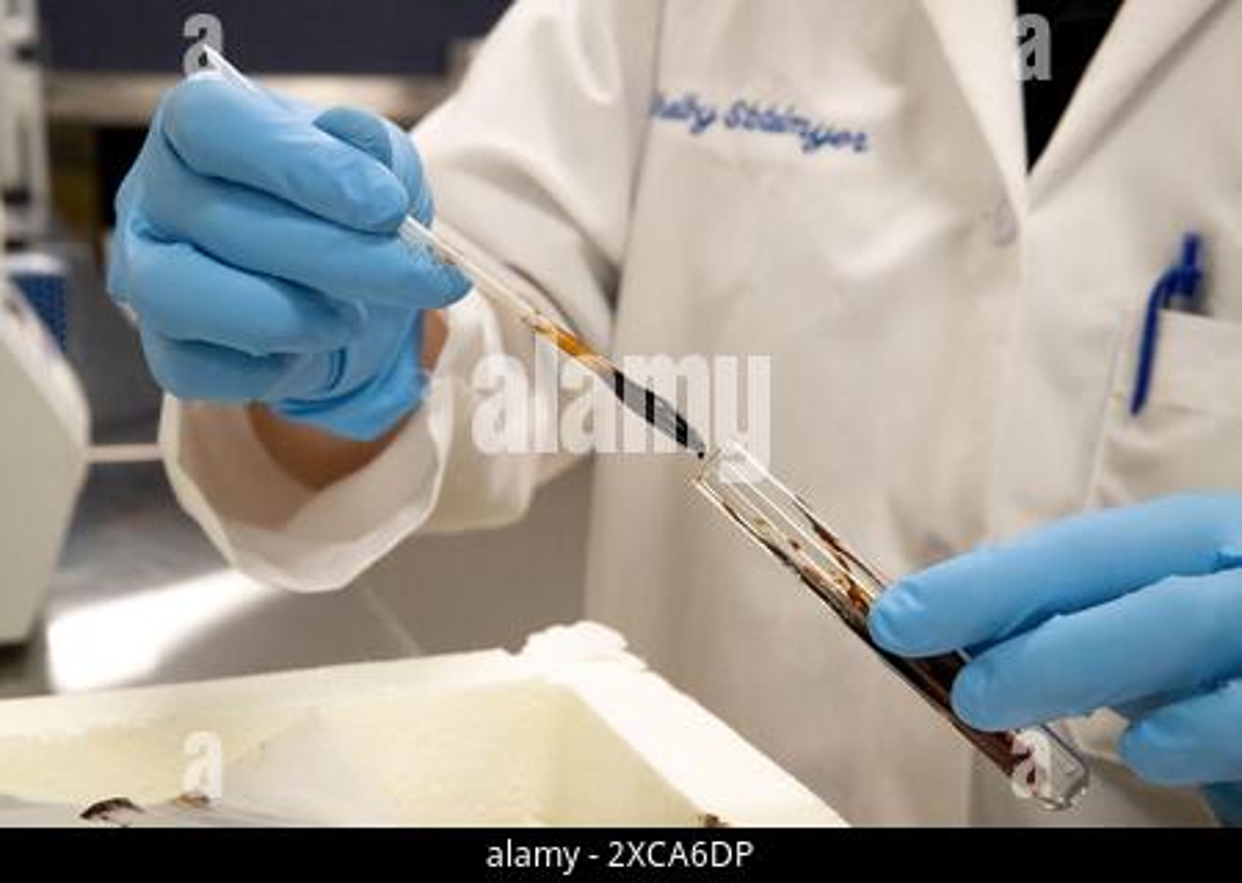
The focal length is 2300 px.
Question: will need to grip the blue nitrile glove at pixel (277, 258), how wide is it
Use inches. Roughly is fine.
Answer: Roughly 4 in.

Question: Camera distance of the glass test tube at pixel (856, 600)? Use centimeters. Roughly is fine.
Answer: Roughly 61 cm.

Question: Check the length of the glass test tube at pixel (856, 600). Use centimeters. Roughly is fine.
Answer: Roughly 13 cm.

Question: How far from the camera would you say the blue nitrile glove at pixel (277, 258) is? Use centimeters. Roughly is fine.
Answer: Roughly 65 cm.

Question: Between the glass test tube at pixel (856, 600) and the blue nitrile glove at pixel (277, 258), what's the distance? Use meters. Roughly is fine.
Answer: Roughly 0.19 m.

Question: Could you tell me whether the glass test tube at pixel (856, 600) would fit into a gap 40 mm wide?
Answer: Yes.

